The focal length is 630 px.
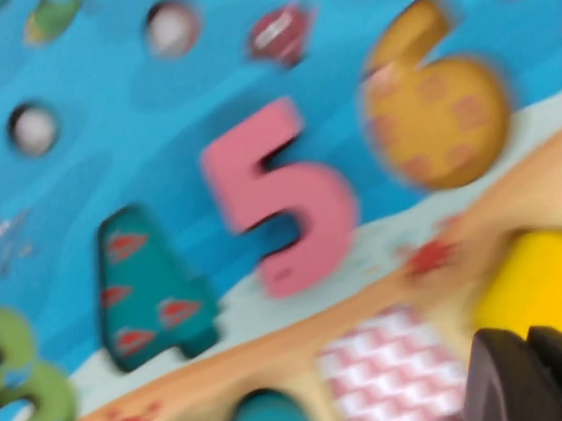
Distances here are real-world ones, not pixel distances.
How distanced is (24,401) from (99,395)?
2.0cm

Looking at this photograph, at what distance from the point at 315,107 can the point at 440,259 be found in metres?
0.049

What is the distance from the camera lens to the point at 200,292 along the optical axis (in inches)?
6.34

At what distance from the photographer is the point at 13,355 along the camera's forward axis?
16.4 cm

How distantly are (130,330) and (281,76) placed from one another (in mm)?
76

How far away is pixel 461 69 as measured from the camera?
15.3 cm

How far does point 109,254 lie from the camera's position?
16.2 cm

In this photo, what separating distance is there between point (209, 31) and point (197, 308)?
70 millimetres

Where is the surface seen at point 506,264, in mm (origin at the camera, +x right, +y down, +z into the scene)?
(55, 13, 153)

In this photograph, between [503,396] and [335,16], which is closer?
[503,396]

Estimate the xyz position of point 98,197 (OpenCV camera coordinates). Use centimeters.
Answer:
(-4.7, -0.3, 16.0)

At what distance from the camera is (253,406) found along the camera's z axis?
0.159 meters

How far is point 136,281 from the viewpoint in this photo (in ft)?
0.532

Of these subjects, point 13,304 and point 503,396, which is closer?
point 503,396

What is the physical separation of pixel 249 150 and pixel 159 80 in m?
0.030

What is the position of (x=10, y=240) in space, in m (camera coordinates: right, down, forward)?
(-0.069, 0.008, 0.162)

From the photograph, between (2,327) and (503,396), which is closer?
(503,396)

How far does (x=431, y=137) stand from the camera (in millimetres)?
155

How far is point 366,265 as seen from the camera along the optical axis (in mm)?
157

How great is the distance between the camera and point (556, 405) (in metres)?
0.085
